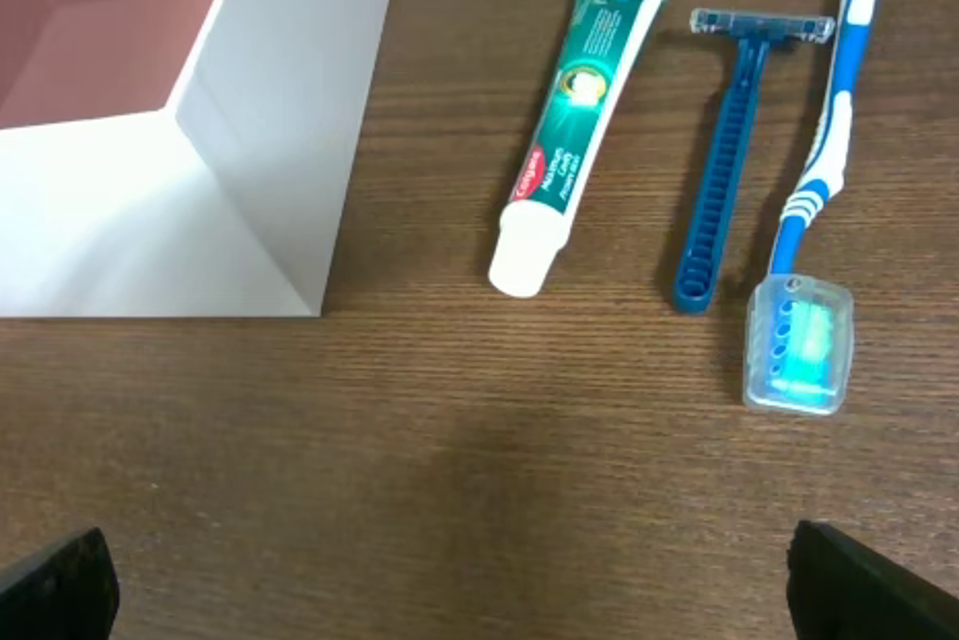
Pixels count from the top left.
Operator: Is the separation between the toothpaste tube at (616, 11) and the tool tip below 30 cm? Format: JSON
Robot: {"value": true}
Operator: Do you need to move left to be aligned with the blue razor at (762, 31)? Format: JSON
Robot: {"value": false}
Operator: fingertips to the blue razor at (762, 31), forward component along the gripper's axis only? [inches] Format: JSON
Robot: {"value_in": 6.8}
